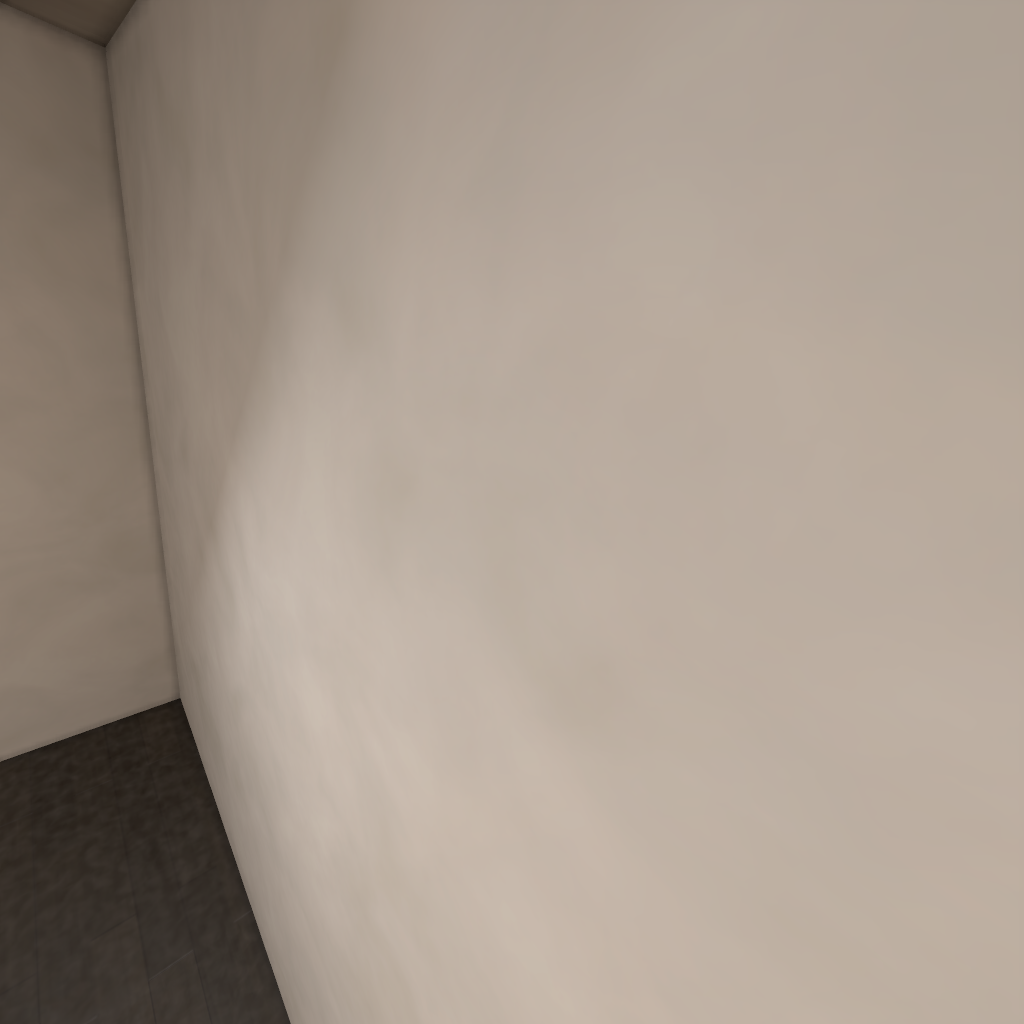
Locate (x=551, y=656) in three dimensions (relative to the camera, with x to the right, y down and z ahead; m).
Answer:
(0.032, 0.117, 0.360)

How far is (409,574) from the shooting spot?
49.9cm

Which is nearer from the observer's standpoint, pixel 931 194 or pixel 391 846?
pixel 931 194

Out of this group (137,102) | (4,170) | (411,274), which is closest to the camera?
(411,274)

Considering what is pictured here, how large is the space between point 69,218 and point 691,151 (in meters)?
2.001

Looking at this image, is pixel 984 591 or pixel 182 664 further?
pixel 182 664

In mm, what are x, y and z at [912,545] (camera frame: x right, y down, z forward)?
(175, 15, 194)

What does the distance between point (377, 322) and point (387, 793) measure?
619mm

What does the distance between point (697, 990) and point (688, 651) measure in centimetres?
24.6

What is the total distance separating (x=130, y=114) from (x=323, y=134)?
1229 millimetres

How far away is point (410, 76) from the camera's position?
380 mm

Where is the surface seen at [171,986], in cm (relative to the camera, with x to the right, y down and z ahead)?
(-109.4, 152.5, 142.9)

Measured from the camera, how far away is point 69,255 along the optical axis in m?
1.415

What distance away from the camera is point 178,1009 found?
4.561ft

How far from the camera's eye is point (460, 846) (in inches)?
19.89

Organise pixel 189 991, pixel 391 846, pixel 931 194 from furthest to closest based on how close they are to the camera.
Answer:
pixel 189 991 > pixel 391 846 > pixel 931 194

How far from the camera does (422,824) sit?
564 mm

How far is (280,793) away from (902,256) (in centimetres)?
138.9

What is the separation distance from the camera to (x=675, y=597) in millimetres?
276

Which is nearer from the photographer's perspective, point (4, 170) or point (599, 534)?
point (599, 534)

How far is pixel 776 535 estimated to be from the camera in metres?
0.231

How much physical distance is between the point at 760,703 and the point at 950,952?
12.3cm

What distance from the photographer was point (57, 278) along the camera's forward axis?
55.85 inches
